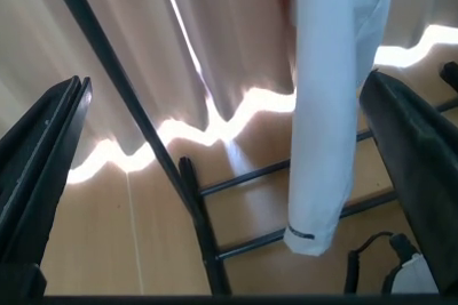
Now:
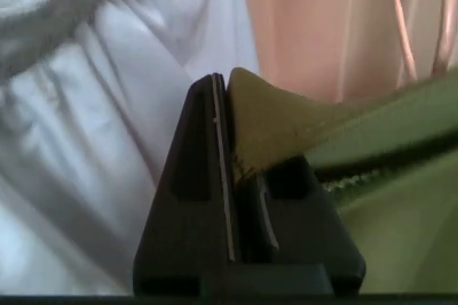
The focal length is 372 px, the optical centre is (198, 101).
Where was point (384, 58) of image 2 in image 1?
out of view
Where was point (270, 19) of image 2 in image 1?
out of view
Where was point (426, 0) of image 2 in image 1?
out of view
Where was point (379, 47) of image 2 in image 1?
out of view
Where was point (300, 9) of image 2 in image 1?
out of view
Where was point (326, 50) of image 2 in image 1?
out of view
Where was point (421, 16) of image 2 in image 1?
out of view
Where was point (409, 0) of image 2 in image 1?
out of view
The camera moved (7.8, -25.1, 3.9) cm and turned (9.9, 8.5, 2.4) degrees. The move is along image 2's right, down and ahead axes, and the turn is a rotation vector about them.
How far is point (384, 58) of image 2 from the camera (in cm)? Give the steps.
Same point in image 1: out of view, so can't triangulate
Depth by eye ~ 72.8 cm
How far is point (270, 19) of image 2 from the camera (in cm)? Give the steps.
Same point in image 1: out of view, so can't triangulate
Depth by eye ~ 59.0 cm
